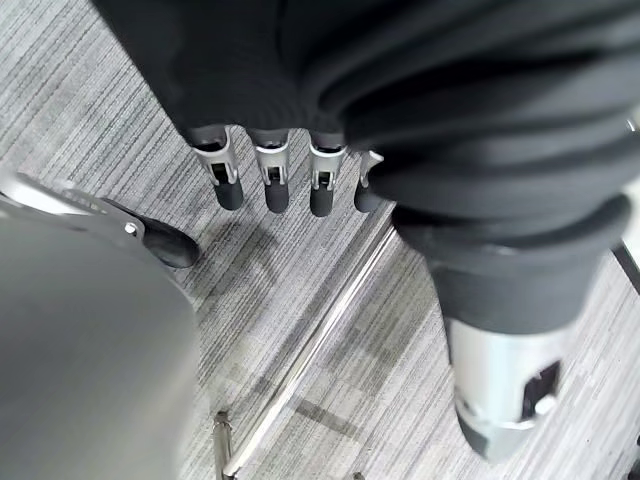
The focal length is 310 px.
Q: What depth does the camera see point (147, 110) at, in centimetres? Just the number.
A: 52.5
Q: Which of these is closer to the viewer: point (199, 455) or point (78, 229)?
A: point (78, 229)
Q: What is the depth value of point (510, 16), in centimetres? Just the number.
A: 5.3
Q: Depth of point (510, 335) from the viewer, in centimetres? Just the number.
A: 7.7
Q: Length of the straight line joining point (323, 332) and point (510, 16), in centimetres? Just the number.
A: 52.6
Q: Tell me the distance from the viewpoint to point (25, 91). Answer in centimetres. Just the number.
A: 47.7
